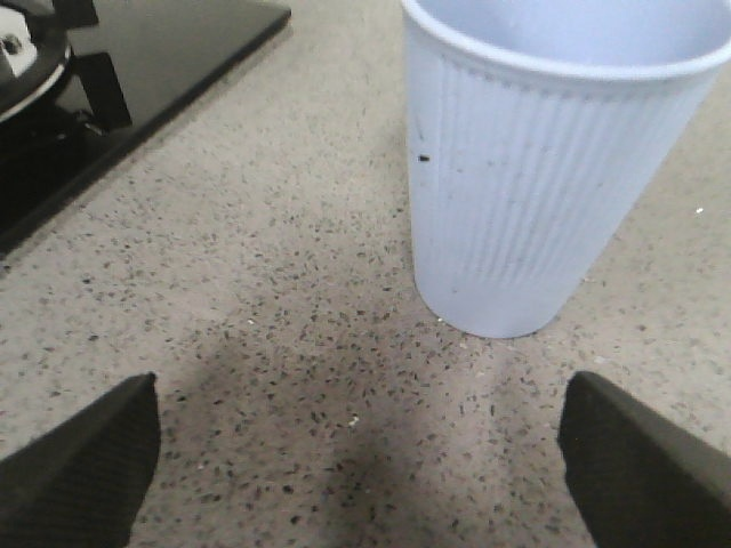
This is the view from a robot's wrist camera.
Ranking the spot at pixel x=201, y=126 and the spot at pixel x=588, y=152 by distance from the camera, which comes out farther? The spot at pixel x=201, y=126
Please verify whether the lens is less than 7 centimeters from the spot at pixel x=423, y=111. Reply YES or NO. NO
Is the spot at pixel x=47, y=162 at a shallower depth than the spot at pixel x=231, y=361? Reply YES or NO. NO
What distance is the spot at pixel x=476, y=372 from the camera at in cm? 19.0 centimeters
